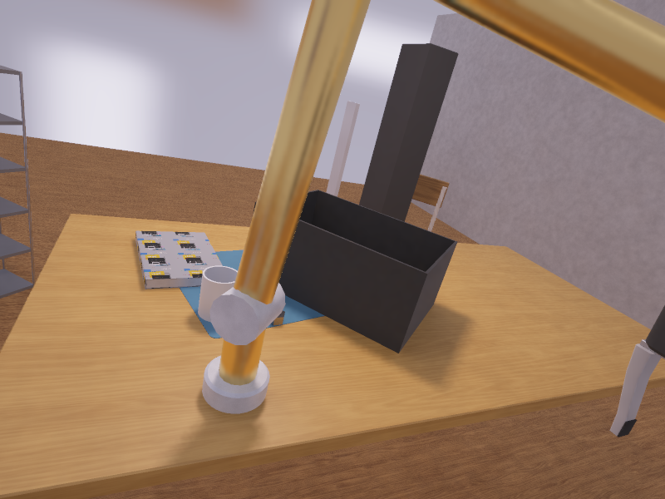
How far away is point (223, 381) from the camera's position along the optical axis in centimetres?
51.6

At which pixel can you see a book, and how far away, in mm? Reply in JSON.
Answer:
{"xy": [174, 258], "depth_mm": 816}

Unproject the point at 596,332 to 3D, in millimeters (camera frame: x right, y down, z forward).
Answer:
(698, 219, 1025)

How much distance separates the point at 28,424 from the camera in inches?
17.17

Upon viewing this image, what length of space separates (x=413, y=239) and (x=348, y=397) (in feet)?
1.476

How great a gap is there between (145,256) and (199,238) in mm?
159

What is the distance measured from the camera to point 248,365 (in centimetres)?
50.8

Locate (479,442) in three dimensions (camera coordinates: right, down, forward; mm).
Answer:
(634, 835, 1674)

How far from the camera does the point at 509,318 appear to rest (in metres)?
0.976

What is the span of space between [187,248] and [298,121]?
1.919 ft

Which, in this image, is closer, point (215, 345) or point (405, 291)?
point (215, 345)

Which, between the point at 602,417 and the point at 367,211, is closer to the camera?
the point at 367,211

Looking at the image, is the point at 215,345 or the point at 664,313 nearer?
the point at 664,313

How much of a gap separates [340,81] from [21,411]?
51.3 centimetres

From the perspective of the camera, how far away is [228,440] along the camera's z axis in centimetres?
47.7

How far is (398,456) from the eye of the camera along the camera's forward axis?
1.512m

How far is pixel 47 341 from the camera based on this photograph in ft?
1.820

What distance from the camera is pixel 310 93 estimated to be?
0.369 metres
